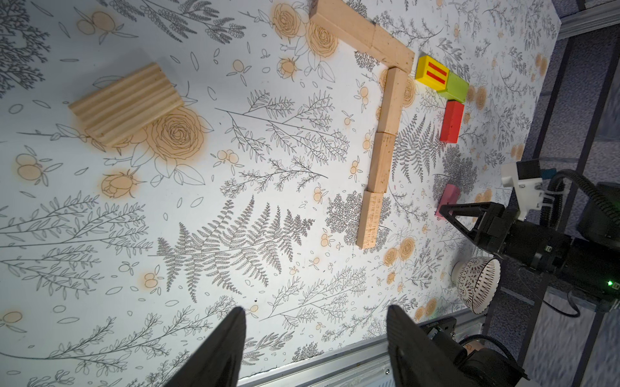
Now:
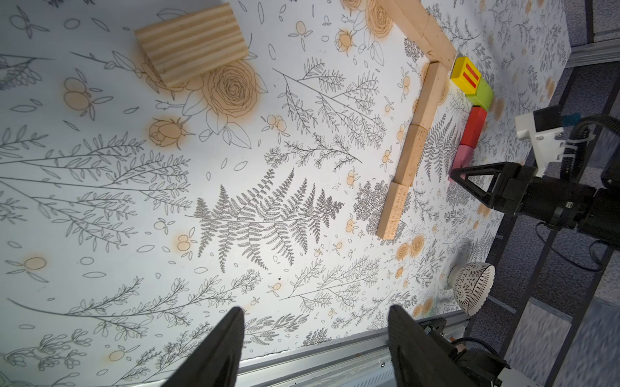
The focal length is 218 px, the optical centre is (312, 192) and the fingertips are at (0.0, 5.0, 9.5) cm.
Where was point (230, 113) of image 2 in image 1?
[178, 156]
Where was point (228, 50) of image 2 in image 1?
[161, 104]
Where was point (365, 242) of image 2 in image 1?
[345, 253]
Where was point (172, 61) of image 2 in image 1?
[109, 124]
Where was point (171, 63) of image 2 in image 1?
[108, 126]
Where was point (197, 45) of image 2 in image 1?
[130, 105]
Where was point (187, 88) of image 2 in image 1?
[131, 143]
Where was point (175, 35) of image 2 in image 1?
[107, 102]
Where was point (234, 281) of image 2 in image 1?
[208, 309]
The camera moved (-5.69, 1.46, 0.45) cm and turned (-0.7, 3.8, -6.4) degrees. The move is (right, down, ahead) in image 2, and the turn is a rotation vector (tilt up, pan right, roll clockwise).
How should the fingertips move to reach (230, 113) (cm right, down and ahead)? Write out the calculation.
Same point in image 1: (178, 156)
Lens distortion: small
Corrected for the turn = (178, 156) rotated by (0.7, -3.8, 6.4) degrees = (162, 135)
Shift in x = 162 − 230 = -68 px
Pixels from centre = 162 − 312 = -150 px
Depth = (focal length × move right − pixels from centre × move ahead) ÷ shift = (218 × (-5.69) − (-150) × 0.45) ÷ (-68) = (-1240.42 − (-67.5)) ÷ (-68) = -1172.92 ÷ (-68) = 17.2 cm
Right of the camera ≈ -6.5 cm
Down from the camera ≈ -5.9 cm
From the fingertips = (right, down, depth) − fingertips = (-6.5, -5.9, 17.2) − (0.0, 5.0, 9.5) = (-6.5, -10.9, 7.7) cm
Between the fingers? no
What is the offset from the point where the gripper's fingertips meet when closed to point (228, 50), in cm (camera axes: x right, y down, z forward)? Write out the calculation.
Same point in image 1: (161, 104)
Lens distortion: small
Corrected for the turn = (161, 104) rotated by (0.7, -3.8, 6.4) degrees = (149, 78)
Shift in x = 149 − 228 = -79 px
Pixels from centre = 149 − 312 = -163 px
Depth = (focal length × move right − pixels from centre × move ahead) ÷ shift = (218 × (-5.69) − (-163) × 0.45) ÷ (-79) = (-1240.42 − (-73.35)) ÷ (-79) = -1167.07 ÷ (-79) = 14.8 cm
Right of the camera ≈ -5.8 cm
Down from the camera ≈ -9.1 cm
From the fingertips = (right, down, depth) − fingertips = (-5.8, -9.1, 14.8) − (0.0, 5.0, 9.5) = (-5.8, -14.1, 5.3) cm
Between the fingers? no
